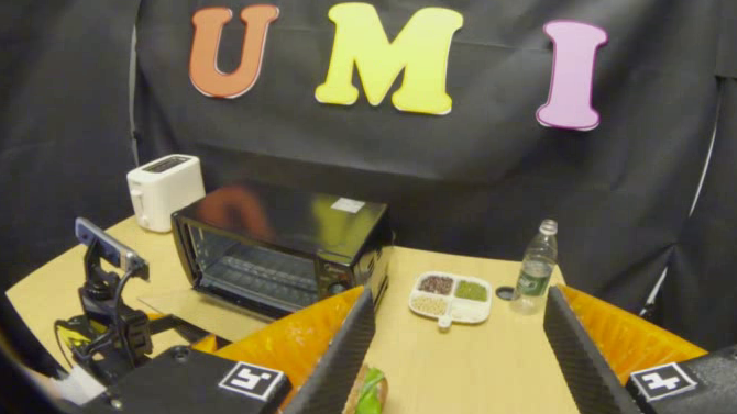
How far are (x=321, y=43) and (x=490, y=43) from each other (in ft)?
1.34

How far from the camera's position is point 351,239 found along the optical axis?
0.51 meters

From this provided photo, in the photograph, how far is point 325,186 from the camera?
2.939ft

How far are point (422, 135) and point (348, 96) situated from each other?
0.21 meters

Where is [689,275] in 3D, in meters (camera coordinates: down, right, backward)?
(0.246, 0.778, -0.602)

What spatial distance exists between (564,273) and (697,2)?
36.18 inches

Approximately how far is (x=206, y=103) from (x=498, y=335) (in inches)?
38.01

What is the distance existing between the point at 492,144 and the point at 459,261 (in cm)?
31.2

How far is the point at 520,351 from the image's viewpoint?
49.5 centimetres

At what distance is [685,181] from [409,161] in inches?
28.39

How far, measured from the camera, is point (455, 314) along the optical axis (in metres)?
0.59

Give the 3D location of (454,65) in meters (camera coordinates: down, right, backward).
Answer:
(-0.358, 0.184, -0.710)

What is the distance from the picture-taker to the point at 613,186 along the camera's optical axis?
688 mm

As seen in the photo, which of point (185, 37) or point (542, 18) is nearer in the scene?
point (542, 18)

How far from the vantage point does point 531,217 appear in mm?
775

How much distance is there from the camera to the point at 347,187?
880mm

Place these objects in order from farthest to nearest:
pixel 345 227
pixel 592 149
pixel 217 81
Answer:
pixel 217 81, pixel 592 149, pixel 345 227

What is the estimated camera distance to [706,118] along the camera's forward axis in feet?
1.78

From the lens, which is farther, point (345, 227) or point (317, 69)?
point (317, 69)

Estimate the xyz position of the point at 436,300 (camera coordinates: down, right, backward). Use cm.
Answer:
(19.8, 11.6, -62.5)

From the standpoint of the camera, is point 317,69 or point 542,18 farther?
point 317,69

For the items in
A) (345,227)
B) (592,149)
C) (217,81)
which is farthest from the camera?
(217,81)

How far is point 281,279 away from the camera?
63.7 centimetres
